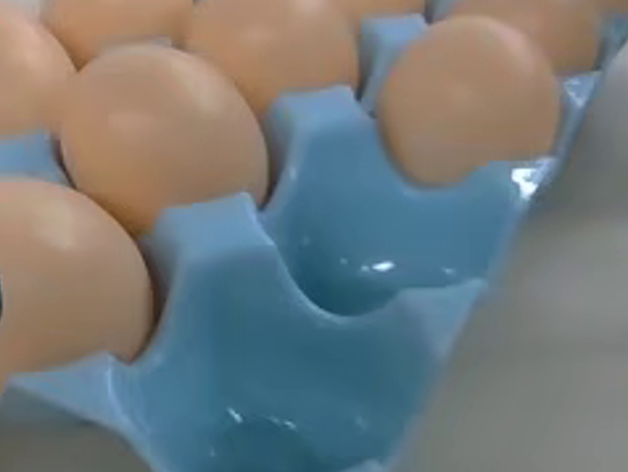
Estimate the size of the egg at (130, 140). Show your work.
Physical size ≈ 3.8 cm
Endpoints: (65, 158), (249, 110)
Apparent size = √((249 - 65)² + (158 - 110)²) = 190 px
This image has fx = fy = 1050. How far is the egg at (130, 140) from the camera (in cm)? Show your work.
Depth = focal length × physical size / apparent size = 1050 × 3.8 / 190 = 21.0 cm
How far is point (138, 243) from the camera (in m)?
0.201
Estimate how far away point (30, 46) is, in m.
0.228
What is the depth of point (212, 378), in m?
0.184
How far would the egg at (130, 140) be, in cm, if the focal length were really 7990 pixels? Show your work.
Depth = focal length × physical size / apparent size = 7990 × 3.8 / 190 = 159.8 cm
